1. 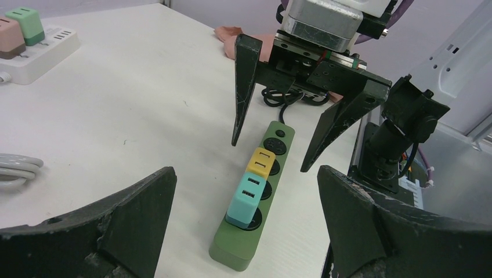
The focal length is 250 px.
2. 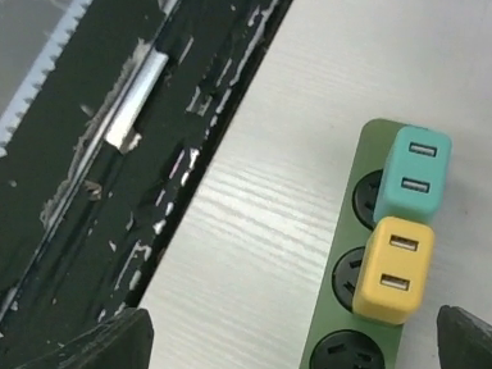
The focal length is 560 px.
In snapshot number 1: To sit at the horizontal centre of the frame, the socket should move right.
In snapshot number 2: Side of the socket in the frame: right.
